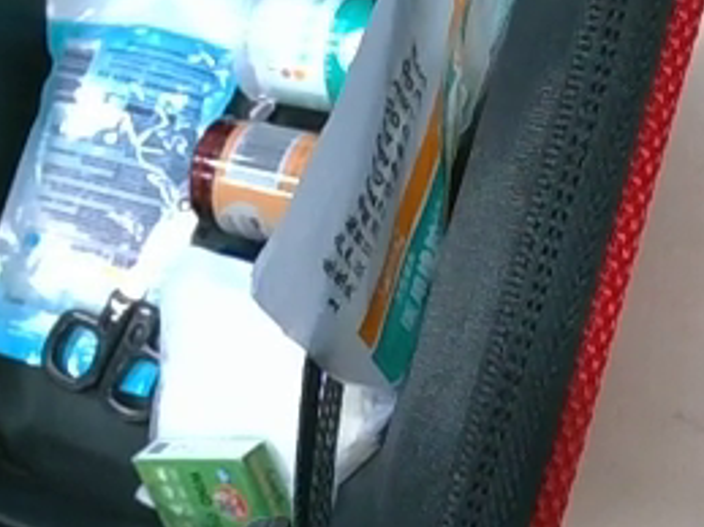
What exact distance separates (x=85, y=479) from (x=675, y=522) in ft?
0.800

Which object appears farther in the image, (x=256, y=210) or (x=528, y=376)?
(x=256, y=210)

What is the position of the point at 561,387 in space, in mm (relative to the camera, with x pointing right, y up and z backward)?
(20, -12, -99)

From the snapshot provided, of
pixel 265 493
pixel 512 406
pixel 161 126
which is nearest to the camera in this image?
pixel 512 406

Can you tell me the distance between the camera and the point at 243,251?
414 mm

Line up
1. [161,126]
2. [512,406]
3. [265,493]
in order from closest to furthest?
[512,406], [265,493], [161,126]

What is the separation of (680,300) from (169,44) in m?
0.231

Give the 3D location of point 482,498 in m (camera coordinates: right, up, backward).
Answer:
(0.012, -0.022, -0.099)

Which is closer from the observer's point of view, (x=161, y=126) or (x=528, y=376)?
(x=528, y=376)

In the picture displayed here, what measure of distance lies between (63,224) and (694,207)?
0.833 feet

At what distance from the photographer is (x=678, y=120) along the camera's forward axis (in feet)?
1.290

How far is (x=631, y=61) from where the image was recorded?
10.2 cm

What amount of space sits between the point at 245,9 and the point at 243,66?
0.021 metres

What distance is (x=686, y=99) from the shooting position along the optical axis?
0.393m

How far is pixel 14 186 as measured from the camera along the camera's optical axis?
46.8 cm

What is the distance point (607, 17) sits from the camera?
103 mm

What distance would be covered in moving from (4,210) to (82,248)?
0.046 m

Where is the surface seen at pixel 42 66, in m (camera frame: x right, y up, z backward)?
(-0.133, 0.083, -0.482)

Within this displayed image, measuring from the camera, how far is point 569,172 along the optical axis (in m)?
0.102

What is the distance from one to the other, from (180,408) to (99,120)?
0.133 metres

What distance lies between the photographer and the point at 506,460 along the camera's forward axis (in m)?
0.099

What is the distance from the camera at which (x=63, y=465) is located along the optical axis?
1.502ft

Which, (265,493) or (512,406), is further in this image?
(265,493)
